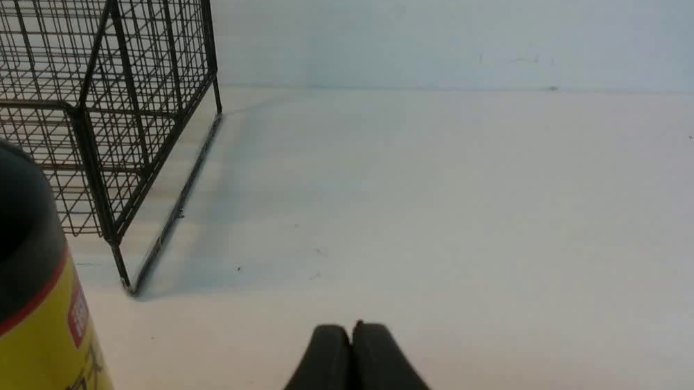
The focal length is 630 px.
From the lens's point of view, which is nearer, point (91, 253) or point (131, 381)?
point (131, 381)

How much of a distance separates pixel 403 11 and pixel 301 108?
4.85 inches

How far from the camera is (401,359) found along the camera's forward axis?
100 millimetres

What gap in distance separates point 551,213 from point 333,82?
0.837ft

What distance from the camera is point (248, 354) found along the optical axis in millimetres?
331

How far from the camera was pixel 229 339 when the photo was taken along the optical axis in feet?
1.116

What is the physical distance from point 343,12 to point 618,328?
1.149ft

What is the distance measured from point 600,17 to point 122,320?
453mm

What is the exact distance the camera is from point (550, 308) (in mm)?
359

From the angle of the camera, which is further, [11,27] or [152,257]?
[11,27]

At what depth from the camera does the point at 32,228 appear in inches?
5.27

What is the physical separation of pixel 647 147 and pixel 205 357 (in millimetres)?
381

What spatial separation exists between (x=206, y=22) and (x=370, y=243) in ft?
0.786

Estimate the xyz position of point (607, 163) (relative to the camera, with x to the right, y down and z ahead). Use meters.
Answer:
(0.199, -0.024, 0.489)

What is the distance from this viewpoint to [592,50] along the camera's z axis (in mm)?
566

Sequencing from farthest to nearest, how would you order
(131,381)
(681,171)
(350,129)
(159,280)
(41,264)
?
(350,129) → (681,171) → (159,280) → (131,381) → (41,264)

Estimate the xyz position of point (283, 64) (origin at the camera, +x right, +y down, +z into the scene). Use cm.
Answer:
(-6.0, -12.3, 59.3)

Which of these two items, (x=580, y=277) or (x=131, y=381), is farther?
(x=580, y=277)

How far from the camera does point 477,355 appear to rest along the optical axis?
33.1 cm

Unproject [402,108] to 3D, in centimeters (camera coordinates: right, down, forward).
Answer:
(5.0, -7.8, 57.0)

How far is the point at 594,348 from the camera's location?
33.5cm

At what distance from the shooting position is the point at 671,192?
455 millimetres

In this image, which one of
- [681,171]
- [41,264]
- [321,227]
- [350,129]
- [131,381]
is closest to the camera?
[41,264]
